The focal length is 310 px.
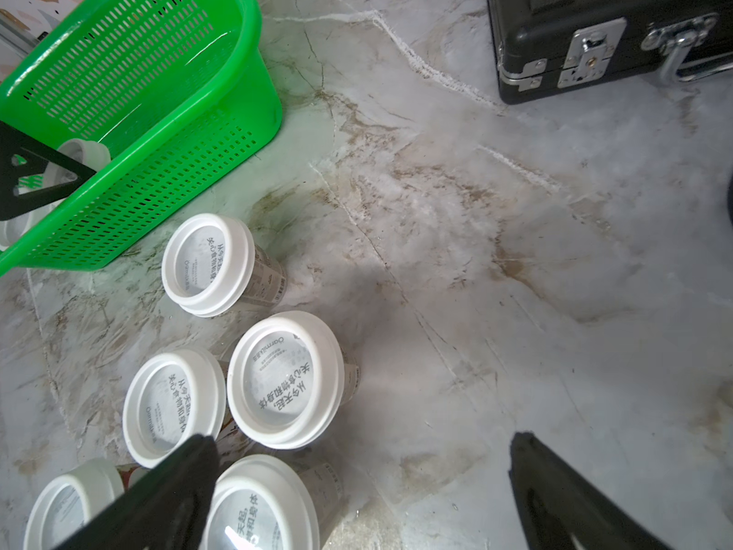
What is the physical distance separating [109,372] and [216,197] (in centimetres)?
20.6

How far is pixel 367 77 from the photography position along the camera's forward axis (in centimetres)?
31.0

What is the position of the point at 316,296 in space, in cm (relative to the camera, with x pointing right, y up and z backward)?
(-4.3, -1.7, -26.7)

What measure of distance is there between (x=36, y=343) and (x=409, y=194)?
482mm

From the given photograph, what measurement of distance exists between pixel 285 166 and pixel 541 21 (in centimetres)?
23.3

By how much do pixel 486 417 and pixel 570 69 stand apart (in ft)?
0.74

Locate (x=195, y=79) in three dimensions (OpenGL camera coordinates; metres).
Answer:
(-0.222, 0.237, -0.396)

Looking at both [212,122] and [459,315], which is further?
[212,122]

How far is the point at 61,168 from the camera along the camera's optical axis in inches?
11.18

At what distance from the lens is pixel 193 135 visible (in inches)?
10.57

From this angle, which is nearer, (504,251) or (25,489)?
(504,251)

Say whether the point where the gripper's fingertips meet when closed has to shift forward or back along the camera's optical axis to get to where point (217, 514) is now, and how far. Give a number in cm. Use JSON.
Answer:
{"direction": "forward", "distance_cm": 7.1}

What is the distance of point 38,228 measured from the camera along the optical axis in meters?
0.26

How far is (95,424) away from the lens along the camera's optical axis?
31.3 cm

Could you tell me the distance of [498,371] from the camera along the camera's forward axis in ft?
0.68

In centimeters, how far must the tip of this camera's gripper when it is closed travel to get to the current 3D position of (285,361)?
10.0

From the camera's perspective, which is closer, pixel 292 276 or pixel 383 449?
pixel 383 449

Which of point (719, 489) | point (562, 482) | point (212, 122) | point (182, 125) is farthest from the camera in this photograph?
point (212, 122)

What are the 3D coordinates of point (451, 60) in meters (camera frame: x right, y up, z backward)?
(0.078, 0.183, -0.282)

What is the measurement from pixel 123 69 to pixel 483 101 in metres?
0.44

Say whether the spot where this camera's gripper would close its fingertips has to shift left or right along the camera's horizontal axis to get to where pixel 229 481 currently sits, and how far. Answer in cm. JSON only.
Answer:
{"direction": "left", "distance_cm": 7.3}

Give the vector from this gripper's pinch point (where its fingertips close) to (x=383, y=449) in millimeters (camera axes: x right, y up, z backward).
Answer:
(13, -65, -123)

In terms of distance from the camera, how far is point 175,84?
408 millimetres

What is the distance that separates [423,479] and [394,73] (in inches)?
12.77

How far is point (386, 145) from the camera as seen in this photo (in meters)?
0.28

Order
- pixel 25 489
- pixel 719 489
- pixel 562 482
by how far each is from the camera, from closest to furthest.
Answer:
pixel 562 482 < pixel 719 489 < pixel 25 489

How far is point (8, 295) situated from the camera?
0.42m
